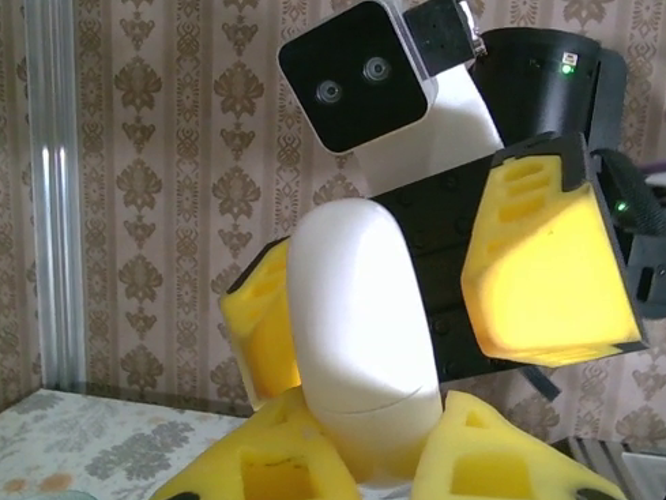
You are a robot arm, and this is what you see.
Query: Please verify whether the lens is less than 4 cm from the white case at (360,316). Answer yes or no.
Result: No
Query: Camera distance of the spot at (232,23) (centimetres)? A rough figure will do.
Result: About 68 cm
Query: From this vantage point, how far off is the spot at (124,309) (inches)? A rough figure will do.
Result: About 31 in
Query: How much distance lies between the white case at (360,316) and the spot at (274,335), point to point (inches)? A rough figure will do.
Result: About 2 in
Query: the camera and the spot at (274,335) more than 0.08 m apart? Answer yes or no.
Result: Yes
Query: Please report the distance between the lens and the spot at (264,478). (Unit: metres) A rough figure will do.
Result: About 0.07 m
